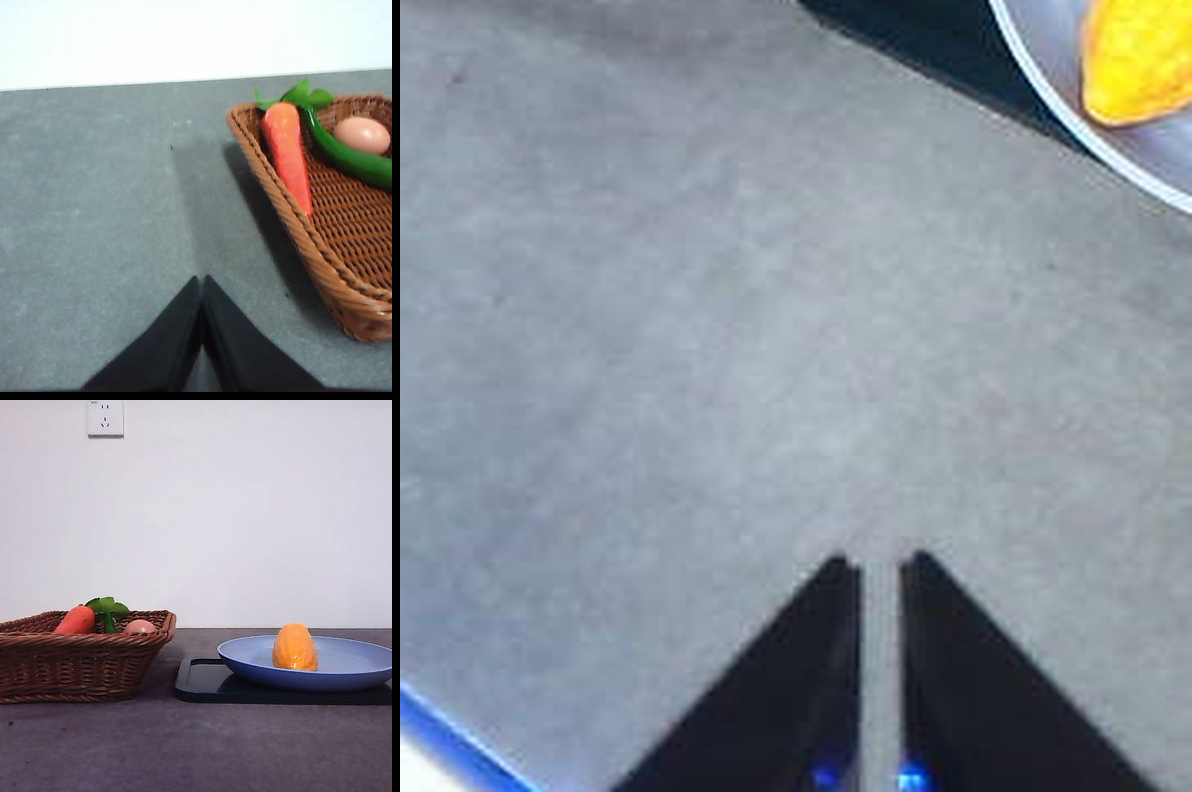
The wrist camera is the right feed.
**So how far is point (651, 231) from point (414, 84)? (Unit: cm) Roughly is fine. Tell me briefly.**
10 cm or so.

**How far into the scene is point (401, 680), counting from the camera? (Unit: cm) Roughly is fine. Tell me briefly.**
41 cm.

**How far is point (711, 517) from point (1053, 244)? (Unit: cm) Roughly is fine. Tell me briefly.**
11 cm

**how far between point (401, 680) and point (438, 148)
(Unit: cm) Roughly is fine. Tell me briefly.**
~15 cm

